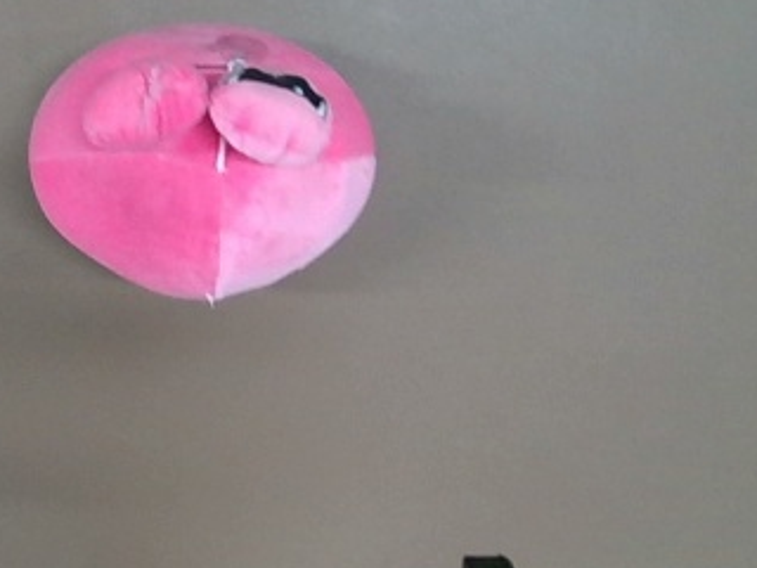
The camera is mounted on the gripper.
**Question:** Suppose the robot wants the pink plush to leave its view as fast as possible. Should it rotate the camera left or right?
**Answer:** right

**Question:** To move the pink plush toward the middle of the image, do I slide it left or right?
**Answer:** right

